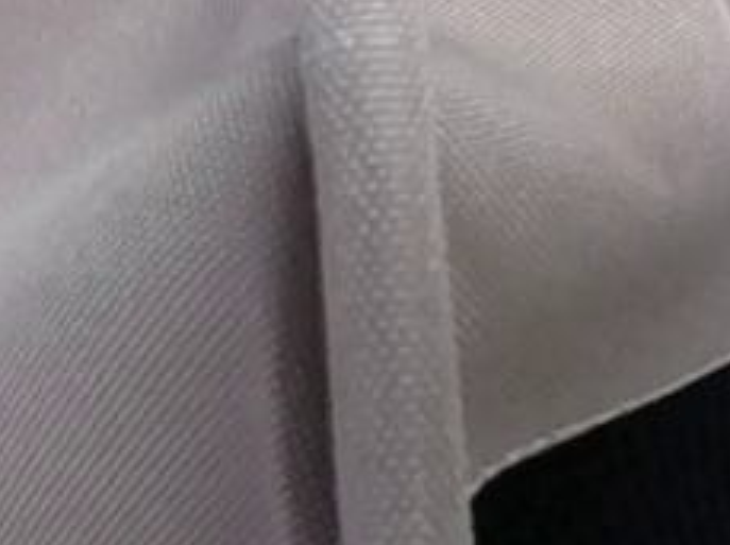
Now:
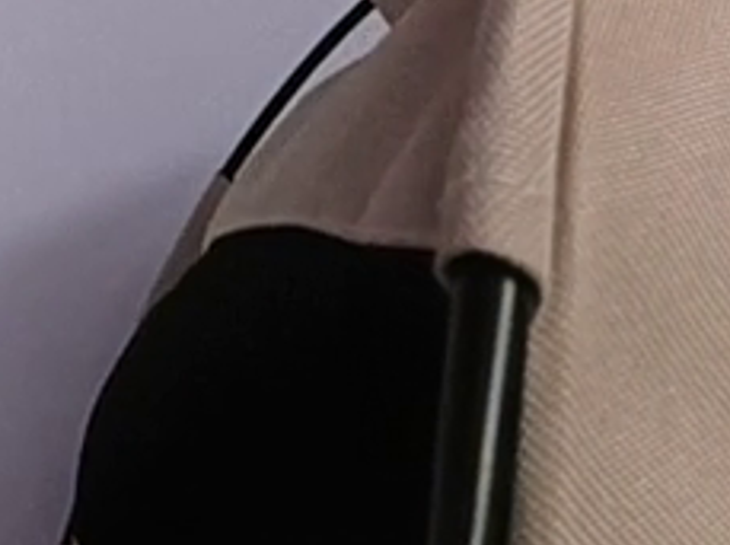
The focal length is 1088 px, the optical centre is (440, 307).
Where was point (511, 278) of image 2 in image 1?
moved
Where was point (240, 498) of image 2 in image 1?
moved
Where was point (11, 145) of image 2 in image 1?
out of view
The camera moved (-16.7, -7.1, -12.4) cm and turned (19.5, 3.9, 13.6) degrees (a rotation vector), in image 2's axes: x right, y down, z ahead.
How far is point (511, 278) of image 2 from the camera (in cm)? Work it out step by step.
In image 1: it moved, so can't triangulate
Depth ≈ 8.7 cm
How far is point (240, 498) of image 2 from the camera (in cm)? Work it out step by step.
In image 1: it moved, so can't triangulate
Depth ≈ 11.8 cm
